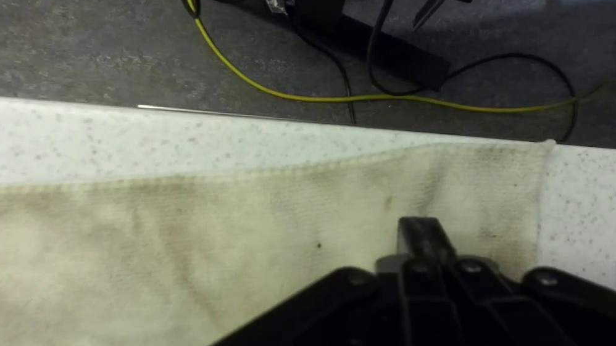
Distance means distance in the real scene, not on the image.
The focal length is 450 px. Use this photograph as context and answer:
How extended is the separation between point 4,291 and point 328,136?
15.8cm

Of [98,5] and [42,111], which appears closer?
[42,111]

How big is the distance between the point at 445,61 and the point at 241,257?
969mm

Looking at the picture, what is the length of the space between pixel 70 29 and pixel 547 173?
1.209 meters

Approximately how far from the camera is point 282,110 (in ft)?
3.705

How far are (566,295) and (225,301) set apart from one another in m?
0.144

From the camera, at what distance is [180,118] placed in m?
0.204

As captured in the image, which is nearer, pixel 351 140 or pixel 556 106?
pixel 351 140

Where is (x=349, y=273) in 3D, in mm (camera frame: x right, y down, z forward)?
(11, 27, 119)

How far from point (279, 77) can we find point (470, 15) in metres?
0.481

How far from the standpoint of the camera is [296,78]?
1124 millimetres

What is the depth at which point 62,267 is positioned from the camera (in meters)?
0.204

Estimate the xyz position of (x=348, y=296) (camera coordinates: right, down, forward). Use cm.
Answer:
(1.0, 3.1, 11.1)

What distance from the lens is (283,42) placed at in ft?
3.686

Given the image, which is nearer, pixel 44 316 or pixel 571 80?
pixel 44 316

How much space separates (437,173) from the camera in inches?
8.04

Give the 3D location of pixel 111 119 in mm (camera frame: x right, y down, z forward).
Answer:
(-85, -23, 203)

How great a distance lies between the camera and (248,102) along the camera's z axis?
3.715 feet

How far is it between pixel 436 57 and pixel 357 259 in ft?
3.097

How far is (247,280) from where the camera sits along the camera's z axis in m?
0.206

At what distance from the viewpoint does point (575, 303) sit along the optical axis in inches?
4.16
